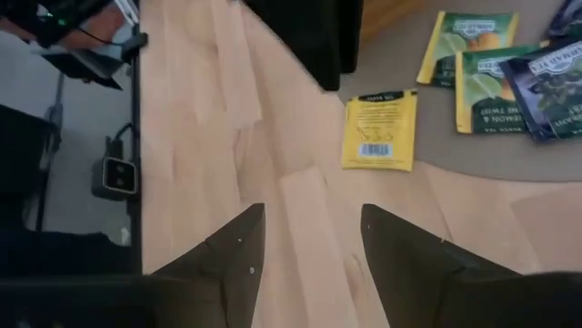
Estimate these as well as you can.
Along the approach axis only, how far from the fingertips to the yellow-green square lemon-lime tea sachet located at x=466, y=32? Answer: 19.6 centimetres.
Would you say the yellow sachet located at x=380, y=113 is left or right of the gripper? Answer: Right.
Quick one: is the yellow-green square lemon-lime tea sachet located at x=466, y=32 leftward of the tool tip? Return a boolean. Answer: False
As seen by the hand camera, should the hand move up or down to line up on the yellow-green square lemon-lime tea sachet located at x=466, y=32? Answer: Up.
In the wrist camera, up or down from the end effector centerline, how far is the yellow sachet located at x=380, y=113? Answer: Up 0.4 centimetres.
